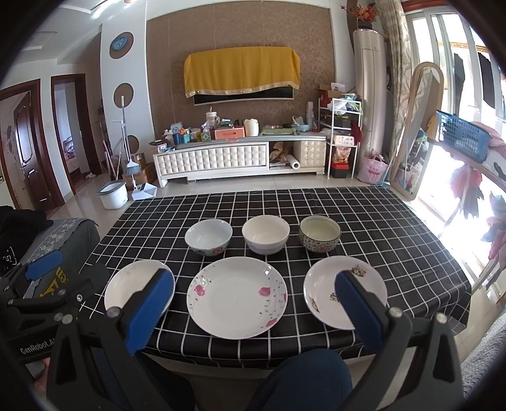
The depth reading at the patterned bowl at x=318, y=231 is forty-eight centimetres.
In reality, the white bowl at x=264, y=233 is eleven centimetres wide.
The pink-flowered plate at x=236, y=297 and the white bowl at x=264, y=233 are nineteen centimetres apart.
